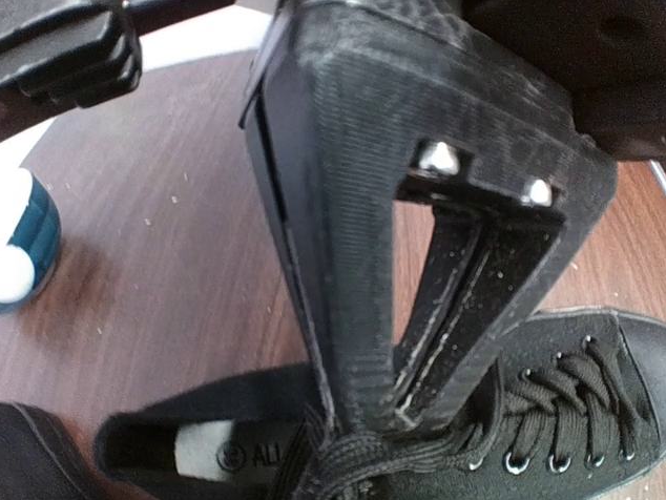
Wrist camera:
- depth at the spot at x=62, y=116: 384 mm
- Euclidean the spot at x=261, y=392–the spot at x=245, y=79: 321 mm
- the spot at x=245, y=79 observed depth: 330 mm
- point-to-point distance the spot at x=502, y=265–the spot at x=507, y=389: 64 mm
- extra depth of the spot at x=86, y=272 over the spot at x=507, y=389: 110 mm
